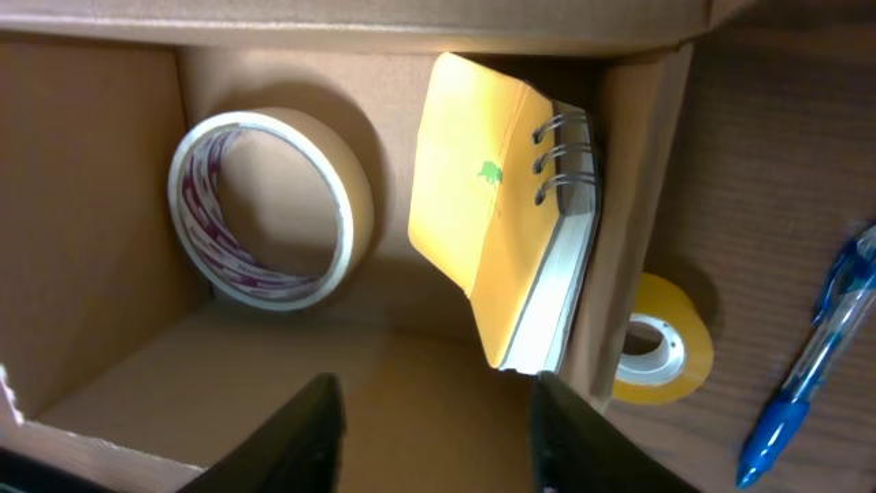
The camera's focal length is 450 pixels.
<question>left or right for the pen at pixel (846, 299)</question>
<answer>right</answer>
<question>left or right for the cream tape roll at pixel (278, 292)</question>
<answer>left</answer>
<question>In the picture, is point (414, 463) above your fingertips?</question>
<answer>no</answer>
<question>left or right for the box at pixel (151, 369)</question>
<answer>left</answer>
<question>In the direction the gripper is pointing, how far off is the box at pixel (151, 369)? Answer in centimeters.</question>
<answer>7.7 centimeters</answer>
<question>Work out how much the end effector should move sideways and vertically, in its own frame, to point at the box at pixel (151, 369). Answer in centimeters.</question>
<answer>left: 12.2 centimeters, down: 5.6 centimeters</answer>
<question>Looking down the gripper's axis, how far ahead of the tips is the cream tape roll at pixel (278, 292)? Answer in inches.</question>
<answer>4.4 inches</answer>
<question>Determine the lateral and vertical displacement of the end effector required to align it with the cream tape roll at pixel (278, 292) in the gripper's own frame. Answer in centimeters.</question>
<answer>left: 7.5 centimeters, down: 3.8 centimeters</answer>
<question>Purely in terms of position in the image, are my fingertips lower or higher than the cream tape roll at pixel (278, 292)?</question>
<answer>lower</answer>
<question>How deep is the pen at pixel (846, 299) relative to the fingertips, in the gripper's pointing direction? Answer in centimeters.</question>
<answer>7.3 centimeters</answer>
